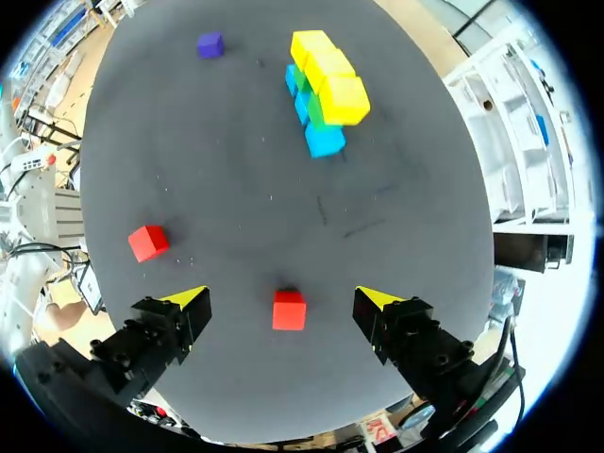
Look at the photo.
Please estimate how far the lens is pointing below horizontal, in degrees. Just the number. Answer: 82
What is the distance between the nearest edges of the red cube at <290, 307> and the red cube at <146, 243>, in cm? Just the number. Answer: 12
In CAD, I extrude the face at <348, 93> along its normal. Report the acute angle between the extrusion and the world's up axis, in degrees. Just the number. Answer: 3
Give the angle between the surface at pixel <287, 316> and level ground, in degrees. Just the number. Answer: 2
